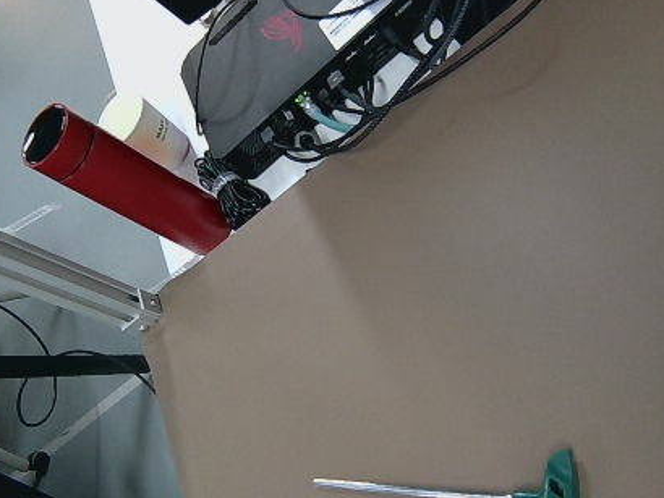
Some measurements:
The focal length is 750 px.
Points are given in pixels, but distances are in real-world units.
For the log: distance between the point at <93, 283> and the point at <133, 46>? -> Approximately 49.4 centimeters
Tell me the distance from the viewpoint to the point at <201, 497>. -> Approximately 61.2 centimeters
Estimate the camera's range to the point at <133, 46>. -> Approximately 102.8 centimeters
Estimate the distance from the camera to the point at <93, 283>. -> Approximately 64.8 centimeters
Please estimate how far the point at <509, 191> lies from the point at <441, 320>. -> Approximately 10.7 centimeters
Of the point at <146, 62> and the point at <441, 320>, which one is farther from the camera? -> The point at <146, 62>
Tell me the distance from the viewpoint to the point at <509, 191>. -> Approximately 55.8 centimeters
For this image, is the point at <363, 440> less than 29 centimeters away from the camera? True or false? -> False
